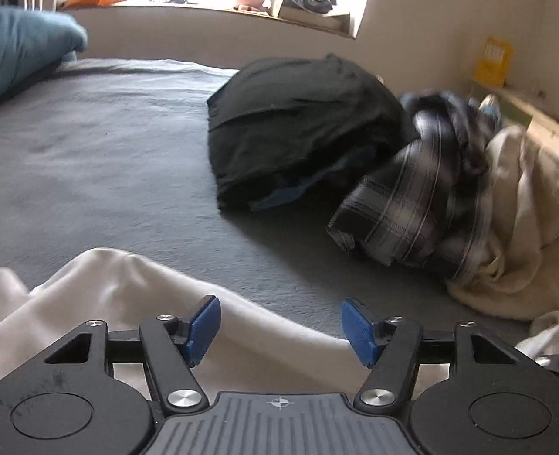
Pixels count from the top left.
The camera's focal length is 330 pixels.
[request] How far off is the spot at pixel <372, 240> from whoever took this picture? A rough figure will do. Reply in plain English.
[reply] Around 24 centimetres.
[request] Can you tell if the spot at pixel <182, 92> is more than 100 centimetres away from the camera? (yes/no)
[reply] No
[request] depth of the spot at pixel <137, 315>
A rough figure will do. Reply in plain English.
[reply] That's 17 centimetres.
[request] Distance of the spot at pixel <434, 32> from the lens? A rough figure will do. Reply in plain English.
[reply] I'd say 132 centimetres.
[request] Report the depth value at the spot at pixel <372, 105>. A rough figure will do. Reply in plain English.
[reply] Estimated at 28 centimetres.
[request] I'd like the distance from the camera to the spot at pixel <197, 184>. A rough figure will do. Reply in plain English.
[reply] I'd estimate 31 centimetres.
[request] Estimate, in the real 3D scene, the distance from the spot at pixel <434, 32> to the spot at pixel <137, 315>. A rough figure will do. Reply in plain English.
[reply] Straight line: 179 centimetres.
